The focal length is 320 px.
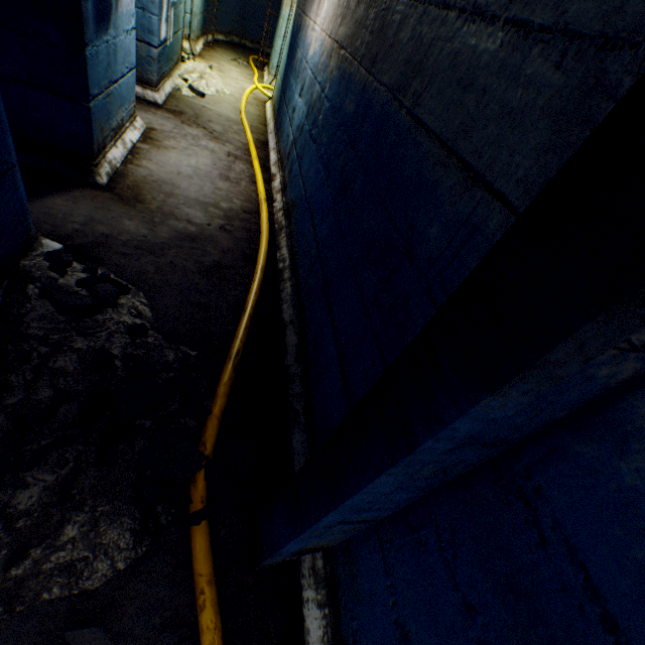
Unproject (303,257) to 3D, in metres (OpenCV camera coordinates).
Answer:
(-0.15, -0.51, 2.54)

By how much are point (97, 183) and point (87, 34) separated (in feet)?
3.32

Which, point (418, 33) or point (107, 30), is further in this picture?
point (107, 30)

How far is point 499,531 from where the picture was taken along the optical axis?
722mm

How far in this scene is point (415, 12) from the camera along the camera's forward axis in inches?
57.9

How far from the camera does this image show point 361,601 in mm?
1150

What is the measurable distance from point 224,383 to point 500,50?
1.87m

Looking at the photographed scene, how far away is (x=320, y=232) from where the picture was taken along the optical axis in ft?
7.34

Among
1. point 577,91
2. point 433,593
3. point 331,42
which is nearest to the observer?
point 577,91

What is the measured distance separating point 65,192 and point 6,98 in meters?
0.68

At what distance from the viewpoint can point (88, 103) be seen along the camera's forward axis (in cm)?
243

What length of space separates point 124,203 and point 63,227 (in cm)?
58

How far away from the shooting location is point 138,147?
3516 millimetres

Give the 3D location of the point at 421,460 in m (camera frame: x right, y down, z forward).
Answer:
(0.19, 0.26, 0.61)

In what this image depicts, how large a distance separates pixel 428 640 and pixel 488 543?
14.3 inches

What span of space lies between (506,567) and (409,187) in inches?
48.0

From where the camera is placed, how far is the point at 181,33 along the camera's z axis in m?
5.52

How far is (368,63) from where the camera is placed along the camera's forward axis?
1914 millimetres

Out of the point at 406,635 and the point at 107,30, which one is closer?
the point at 406,635

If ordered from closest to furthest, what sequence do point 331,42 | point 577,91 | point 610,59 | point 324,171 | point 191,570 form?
point 610,59 → point 577,91 → point 191,570 → point 324,171 → point 331,42

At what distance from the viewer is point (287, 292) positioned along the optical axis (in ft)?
8.65

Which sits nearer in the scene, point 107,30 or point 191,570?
point 191,570

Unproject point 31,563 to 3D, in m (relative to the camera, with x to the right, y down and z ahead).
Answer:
(-1.04, 0.87, 1.16)
